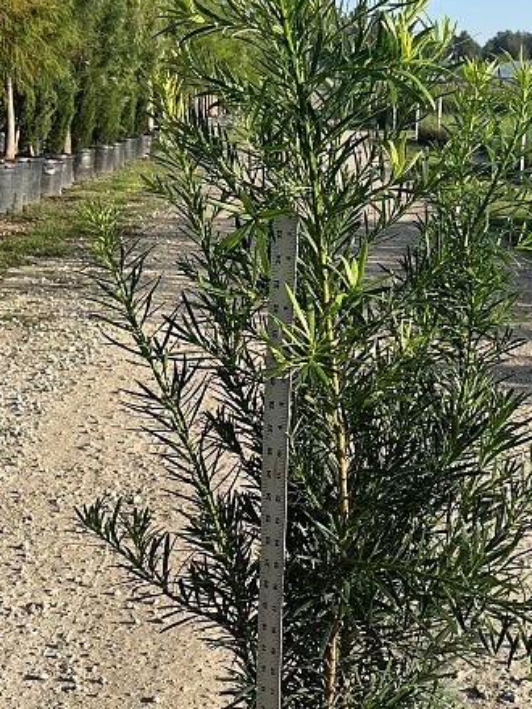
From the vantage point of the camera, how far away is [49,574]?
4.94 meters

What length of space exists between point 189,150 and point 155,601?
3.11m

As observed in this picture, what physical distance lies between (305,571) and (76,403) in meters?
5.55

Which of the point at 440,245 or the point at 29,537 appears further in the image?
the point at 29,537

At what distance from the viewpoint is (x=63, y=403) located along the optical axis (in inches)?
295

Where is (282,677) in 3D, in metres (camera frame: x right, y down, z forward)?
(0.03, 0.63, 2.20)

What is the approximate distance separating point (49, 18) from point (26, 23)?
124cm

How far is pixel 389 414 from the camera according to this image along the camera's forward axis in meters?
2.06

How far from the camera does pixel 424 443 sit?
2.05 m

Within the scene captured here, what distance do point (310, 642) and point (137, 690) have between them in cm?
204

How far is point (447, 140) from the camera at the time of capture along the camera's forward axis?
2.00 meters

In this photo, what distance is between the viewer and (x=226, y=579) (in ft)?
7.24

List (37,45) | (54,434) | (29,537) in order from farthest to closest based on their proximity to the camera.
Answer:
1. (37,45)
2. (54,434)
3. (29,537)

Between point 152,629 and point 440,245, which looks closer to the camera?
point 440,245

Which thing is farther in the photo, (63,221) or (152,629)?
(63,221)

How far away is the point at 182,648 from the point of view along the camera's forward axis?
4.34 meters

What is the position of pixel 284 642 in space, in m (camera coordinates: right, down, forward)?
(0.04, 0.56, 2.20)

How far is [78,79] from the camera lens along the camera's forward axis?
21462mm

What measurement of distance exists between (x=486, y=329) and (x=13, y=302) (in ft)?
30.1

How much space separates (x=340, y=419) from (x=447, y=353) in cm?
25

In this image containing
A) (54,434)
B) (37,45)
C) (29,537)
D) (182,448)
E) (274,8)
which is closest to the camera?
(274,8)

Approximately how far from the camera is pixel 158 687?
4040mm

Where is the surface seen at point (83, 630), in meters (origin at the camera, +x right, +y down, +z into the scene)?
(-0.70, 1.07, 4.44)
